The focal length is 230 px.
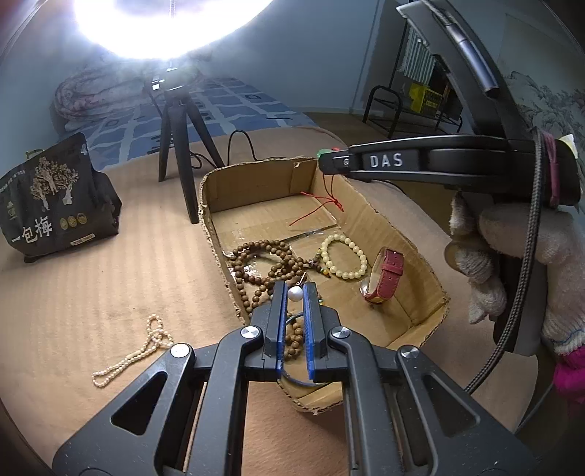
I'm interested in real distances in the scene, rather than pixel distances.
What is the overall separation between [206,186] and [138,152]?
334 mm

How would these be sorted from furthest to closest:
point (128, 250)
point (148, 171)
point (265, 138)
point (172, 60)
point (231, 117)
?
1. point (231, 117)
2. point (265, 138)
3. point (148, 171)
4. point (128, 250)
5. point (172, 60)

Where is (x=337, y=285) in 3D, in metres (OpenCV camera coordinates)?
(0.047, 0.058, 0.234)

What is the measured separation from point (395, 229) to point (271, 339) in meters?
0.20

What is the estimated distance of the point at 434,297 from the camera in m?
0.18

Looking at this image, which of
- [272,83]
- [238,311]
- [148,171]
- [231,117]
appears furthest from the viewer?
[272,83]

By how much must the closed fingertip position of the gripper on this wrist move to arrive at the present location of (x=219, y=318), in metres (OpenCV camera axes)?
(-0.070, 0.049, 0.065)

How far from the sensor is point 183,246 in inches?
9.76

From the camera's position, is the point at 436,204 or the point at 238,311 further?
the point at 436,204

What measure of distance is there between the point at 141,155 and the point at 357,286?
0.50 metres

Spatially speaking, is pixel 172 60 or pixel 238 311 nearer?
pixel 238 311

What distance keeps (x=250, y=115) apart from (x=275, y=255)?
1.751 ft

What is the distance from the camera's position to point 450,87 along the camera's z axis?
1.42m

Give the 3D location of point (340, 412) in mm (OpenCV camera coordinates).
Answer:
(41, 158, 145)

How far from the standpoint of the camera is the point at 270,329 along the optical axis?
79 mm

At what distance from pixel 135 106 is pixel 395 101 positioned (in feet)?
6.58

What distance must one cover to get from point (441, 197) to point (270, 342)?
52.69 inches

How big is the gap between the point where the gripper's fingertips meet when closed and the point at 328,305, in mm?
99

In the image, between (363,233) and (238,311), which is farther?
(363,233)

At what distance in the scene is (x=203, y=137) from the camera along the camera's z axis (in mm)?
288

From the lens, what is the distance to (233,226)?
26.9 centimetres

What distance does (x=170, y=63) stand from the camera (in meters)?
0.18

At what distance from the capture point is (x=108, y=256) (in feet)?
0.70

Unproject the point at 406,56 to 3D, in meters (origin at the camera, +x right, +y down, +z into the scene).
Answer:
(0.867, -1.331, 1.171)

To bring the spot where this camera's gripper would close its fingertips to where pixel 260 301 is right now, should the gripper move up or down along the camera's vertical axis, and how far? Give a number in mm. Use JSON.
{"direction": "down", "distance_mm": 33}

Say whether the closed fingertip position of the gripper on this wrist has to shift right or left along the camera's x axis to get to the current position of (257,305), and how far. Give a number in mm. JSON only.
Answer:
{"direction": "left", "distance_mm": 34}

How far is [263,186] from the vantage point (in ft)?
0.98
